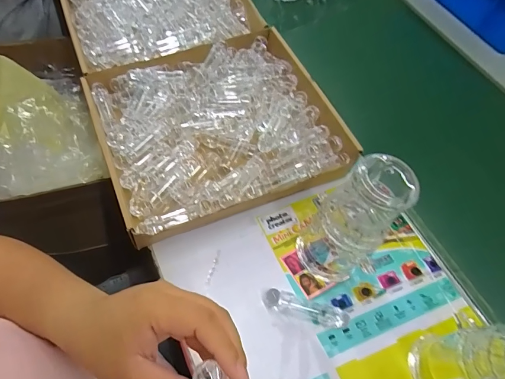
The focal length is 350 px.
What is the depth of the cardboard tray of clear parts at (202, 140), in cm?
49.2
